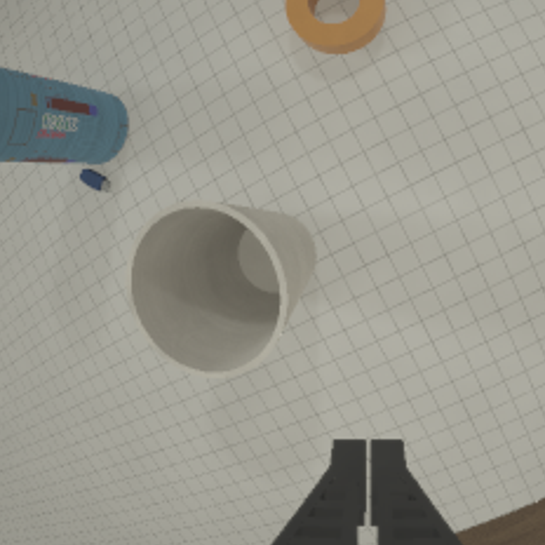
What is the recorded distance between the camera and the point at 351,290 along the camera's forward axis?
28.8 centimetres

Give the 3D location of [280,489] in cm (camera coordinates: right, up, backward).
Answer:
(0.1, -17.1, -33.6)

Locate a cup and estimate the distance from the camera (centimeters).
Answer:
[217,283], 27.5 centimeters

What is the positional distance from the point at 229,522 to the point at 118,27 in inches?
16.14

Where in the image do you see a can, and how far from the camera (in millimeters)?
(29, 118), 221 millimeters

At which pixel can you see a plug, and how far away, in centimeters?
[95, 179], 32.5 centimeters

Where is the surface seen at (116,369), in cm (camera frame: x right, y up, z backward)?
(-13.0, -7.9, -36.0)

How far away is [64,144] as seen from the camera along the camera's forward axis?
10.19 inches

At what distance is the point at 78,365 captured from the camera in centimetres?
37.3

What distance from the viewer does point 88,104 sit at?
0.268 meters

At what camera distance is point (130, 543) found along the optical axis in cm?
40.9

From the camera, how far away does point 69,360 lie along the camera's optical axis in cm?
37.6

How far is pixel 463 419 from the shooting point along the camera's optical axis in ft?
0.924

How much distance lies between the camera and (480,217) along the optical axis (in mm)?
255
